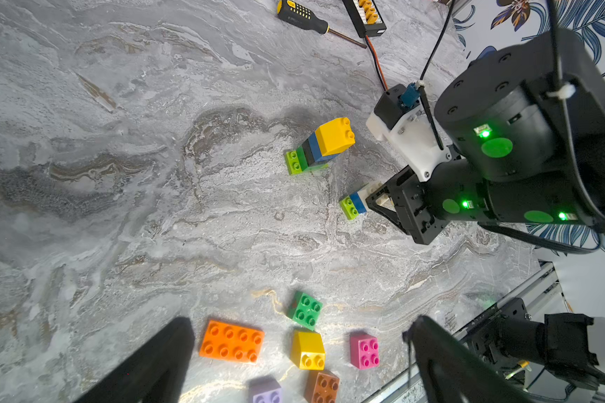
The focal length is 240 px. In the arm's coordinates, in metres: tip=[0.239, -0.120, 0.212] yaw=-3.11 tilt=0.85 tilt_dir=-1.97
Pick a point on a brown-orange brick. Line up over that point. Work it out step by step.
Brown-orange brick: pixel (323, 390)
Going straight down, the gripper lands at: (227, 291)
Error right in the picture: about 0.114 m
Error up in the picture: about -0.105 m
Picture right, in the arm's axes = (cos(yaw), sin(yaw)) = (cos(-3.11), sin(-3.11)) = (-1.000, -0.032)
Picture up, in the arm's axes = (-sin(yaw), cos(yaw)) = (0.032, -1.000)
Move = error right * picture right + error up * picture up = 0.114 * (-1.000, -0.032) + (-0.105) * (0.032, -1.000) = (-0.117, 0.101) m
Goal = tip + move = (0.239, -0.120) + (-0.117, 0.101) = (0.122, -0.019) m
Distance to move = sqrt((-0.117)^2 + 0.101^2) = 0.155 m
Lined up before moving (within 0.02 m)? 0.155 >= 0.02, so no
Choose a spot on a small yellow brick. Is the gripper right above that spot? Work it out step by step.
Small yellow brick: pixel (308, 349)
Going straight down, the gripper lands at: (227, 291)
Error right in the picture: about 0.090 m
Error up in the picture: about -0.060 m
Picture right, in the arm's axes = (cos(yaw), sin(yaw)) = (cos(-3.11), sin(-3.11)) = (-1.000, -0.032)
Picture up, in the arm's axes = (-sin(yaw), cos(yaw)) = (0.032, -1.000)
Move = error right * picture right + error up * picture up = 0.090 * (-1.000, -0.032) + (-0.060) * (0.032, -1.000) = (-0.092, 0.057) m
Goal = tip + move = (0.239, -0.120) + (-0.092, 0.057) = (0.147, -0.063) m
Distance to move = sqrt((-0.092)^2 + 0.057^2) = 0.108 m
Lined up (within 0.02 m)? 0.108 >= 0.02, so no
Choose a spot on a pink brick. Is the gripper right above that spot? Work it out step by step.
Pink brick: pixel (364, 350)
Going straight down, the gripper lands at: (227, 291)
Error right in the picture: about 0.174 m
Error up in the picture: about -0.073 m
Picture right, in the arm's axes = (cos(yaw), sin(yaw)) = (cos(-3.11), sin(-3.11)) = (-1.000, -0.032)
Picture up, in the arm's axes = (-sin(yaw), cos(yaw)) = (0.032, -1.000)
Move = error right * picture right + error up * picture up = 0.174 * (-1.000, -0.032) + (-0.073) * (0.032, -1.000) = (-0.176, 0.067) m
Goal = tip + move = (0.239, -0.120) + (-0.176, 0.067) = (0.063, -0.053) m
Distance to move = sqrt((-0.176)^2 + 0.067^2) = 0.188 m
Lined up (within 0.02 m)? 0.188 >= 0.02, so no
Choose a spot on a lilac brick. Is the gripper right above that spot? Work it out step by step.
Lilac brick: pixel (267, 400)
Going straight down, the gripper lands at: (227, 291)
Error right in the picture: about 0.046 m
Error up in the picture: about -0.101 m
Picture right, in the arm's axes = (cos(yaw), sin(yaw)) = (cos(-3.11), sin(-3.11)) = (-1.000, -0.032)
Picture up, in the arm's axes = (-sin(yaw), cos(yaw)) = (0.032, -1.000)
Move = error right * picture right + error up * picture up = 0.046 * (-1.000, -0.032) + (-0.101) * (0.032, -1.000) = (-0.049, 0.100) m
Goal = tip + move = (0.239, -0.120) + (-0.049, 0.100) = (0.190, -0.020) m
Distance to move = sqrt((-0.049)^2 + 0.100^2) = 0.111 m
Lined up (within 0.02 m)? 0.111 >= 0.02, so no
